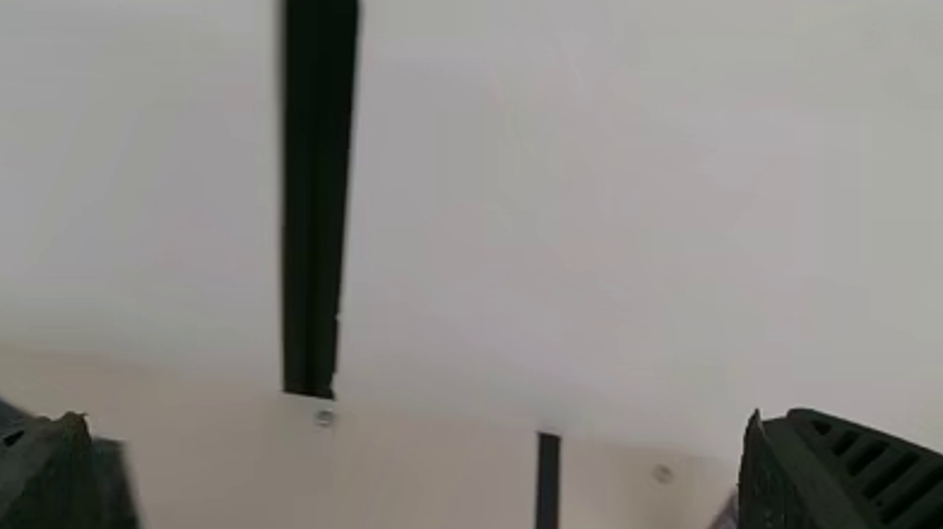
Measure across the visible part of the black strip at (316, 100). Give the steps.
True span ≈ 3.7 cm
Edge pixels: (283, 100), (353, 101)
Apparent span = √((353 − 283)² + (101 − 100)²) = 70 px
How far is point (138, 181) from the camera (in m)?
0.562
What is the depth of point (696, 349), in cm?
63.9
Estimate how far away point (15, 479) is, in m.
0.097
